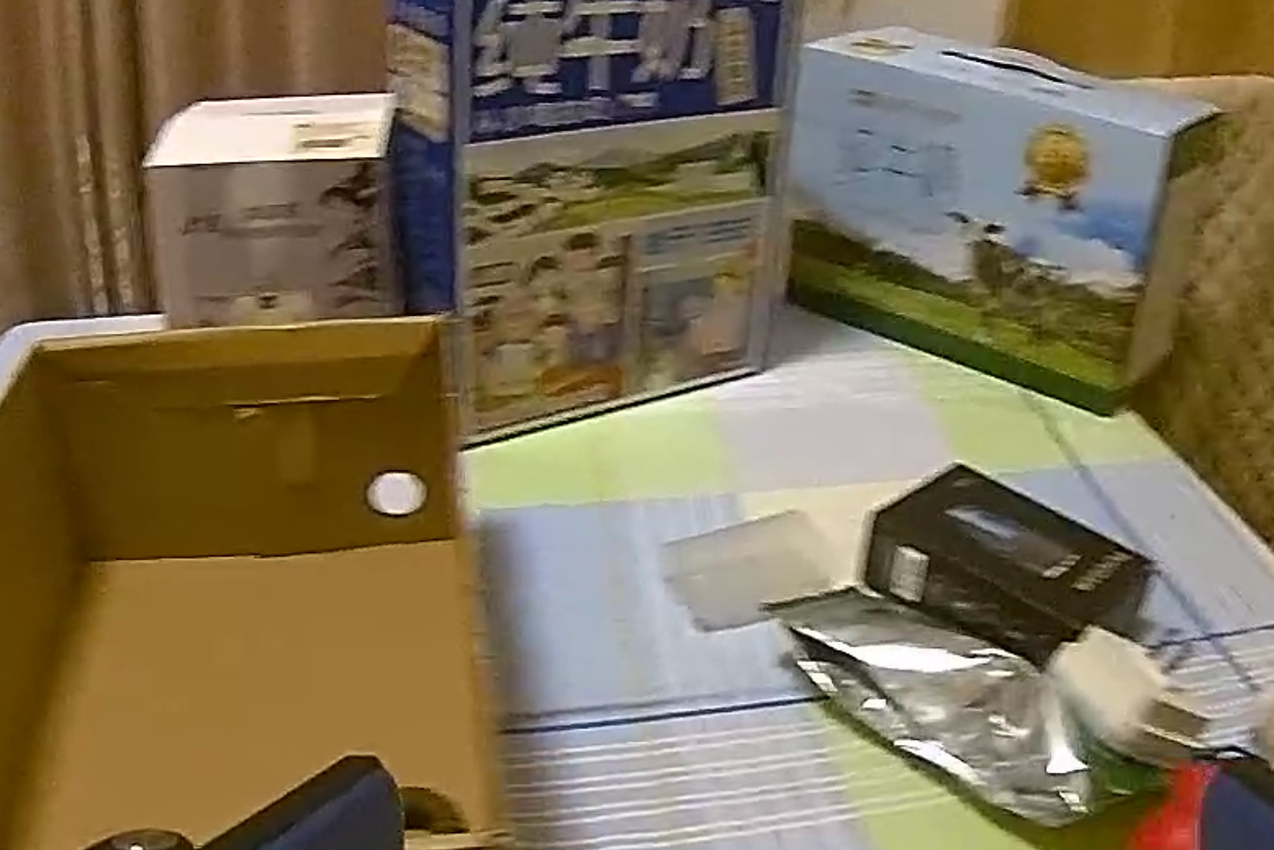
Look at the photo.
Prompt: To move the silver foil pouch toward the frame edge it is already nearest, should the wrist yaw right or left? Answer in JSON.
Response: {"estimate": "left"}

Prompt: If this photo were flipped top to bottom, which half would the silver foil pouch appear in, right or left? Answer in JSON.
Response: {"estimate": "right"}

